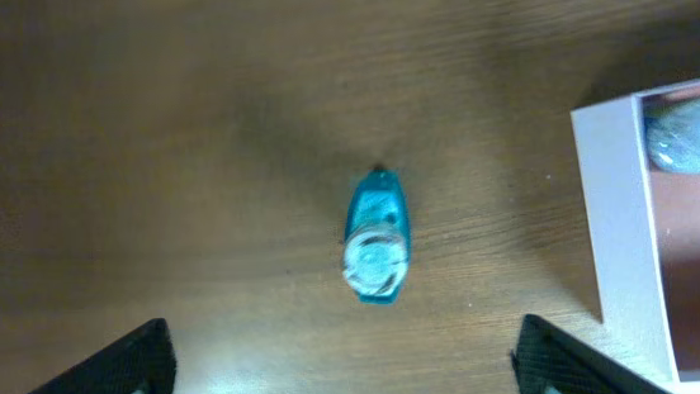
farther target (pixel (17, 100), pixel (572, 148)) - Pixel (17, 100)
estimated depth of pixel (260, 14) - 15 inches
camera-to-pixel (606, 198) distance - 12 inches
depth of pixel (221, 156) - 15 inches
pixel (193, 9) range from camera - 15 inches
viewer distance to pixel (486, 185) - 14 inches
